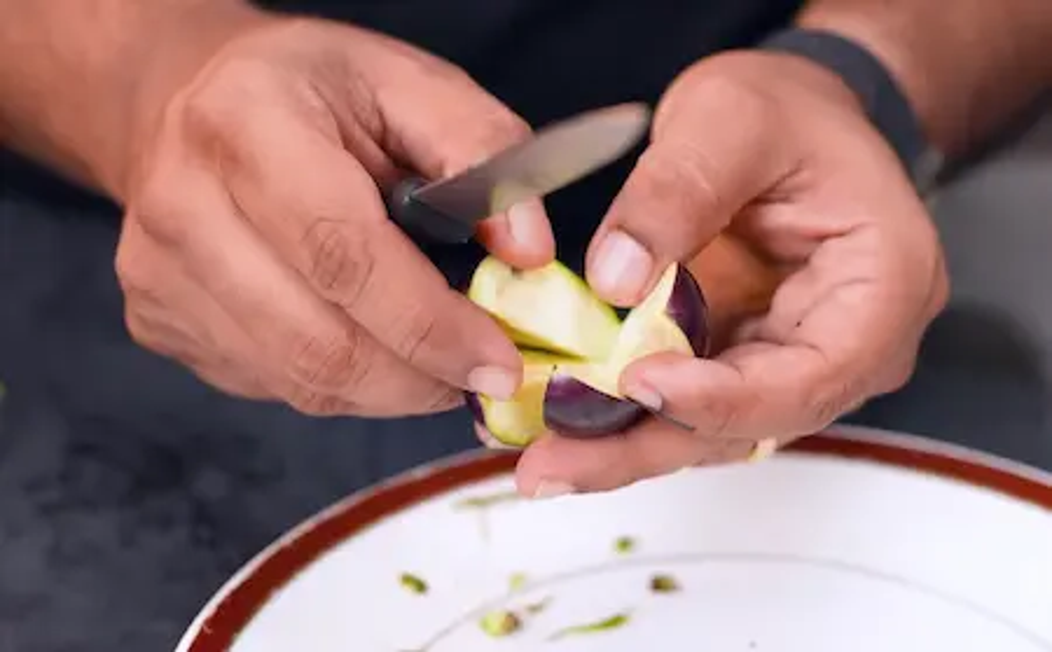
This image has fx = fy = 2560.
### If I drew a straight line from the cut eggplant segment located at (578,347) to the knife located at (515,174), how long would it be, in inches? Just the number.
2.5

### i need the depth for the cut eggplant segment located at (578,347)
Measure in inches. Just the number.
28.8

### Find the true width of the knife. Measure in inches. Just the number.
0.6

